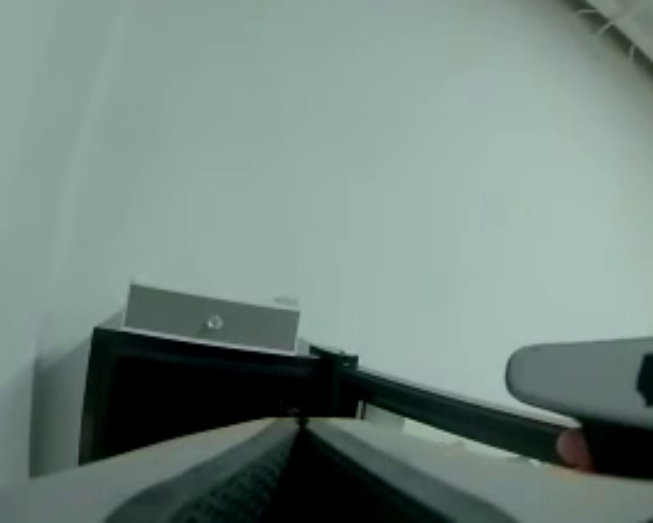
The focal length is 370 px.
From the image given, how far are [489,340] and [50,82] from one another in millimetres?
1446

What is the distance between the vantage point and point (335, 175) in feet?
3.173

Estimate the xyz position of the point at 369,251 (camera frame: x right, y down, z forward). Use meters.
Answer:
(0.118, -0.026, 1.009)

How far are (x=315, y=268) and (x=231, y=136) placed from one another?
0.394 m

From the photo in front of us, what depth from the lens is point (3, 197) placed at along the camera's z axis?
0.604m

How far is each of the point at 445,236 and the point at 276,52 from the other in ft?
2.391

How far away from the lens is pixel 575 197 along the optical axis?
1.402m

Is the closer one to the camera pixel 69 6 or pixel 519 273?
pixel 69 6

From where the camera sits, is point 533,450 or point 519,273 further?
point 519,273

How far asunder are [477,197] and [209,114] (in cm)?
86.6

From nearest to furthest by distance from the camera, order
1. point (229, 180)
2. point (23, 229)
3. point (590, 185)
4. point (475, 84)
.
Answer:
point (23, 229) → point (229, 180) → point (475, 84) → point (590, 185)

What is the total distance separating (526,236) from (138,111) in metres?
1.297

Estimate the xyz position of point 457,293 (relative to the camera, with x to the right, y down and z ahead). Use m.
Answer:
(0.410, 0.102, 1.137)

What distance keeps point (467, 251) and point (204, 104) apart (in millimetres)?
887

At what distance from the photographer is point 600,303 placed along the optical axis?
147.0cm

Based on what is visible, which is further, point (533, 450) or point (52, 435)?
point (52, 435)

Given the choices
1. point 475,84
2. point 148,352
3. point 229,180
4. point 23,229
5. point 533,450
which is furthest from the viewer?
point 475,84

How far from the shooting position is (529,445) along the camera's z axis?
0.326m

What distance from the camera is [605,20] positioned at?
1.562 m

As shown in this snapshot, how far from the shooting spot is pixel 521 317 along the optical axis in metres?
1.258

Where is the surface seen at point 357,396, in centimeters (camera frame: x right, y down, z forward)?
(4.3, 18.6, 49.8)

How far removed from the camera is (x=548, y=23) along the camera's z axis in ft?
4.564

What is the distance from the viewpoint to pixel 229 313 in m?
0.503
